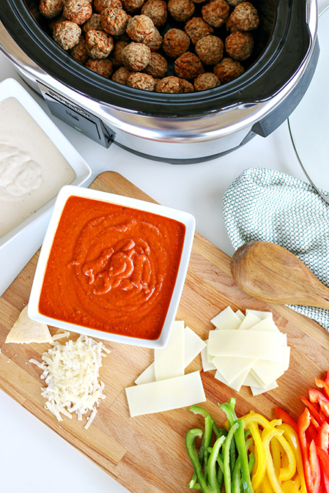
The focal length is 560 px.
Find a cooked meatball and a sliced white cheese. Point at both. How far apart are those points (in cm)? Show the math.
Cooked meatball: pixel (175, 42), depth ≈ 52.5 cm
Sliced white cheese: pixel (166, 394), depth ≈ 57.5 cm
Offset across the image ≈ 34.4 cm
Depth offset = 57.5 - 52.5 = 5.0 cm
Distance = √(offset across the image² + depth offset²) = √(34.4² + 5.0²) = 34.8 cm
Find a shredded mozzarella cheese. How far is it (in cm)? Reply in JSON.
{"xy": [72, 377], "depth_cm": 56.6}
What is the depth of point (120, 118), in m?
0.461
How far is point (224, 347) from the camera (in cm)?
57.6
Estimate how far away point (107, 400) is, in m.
0.580
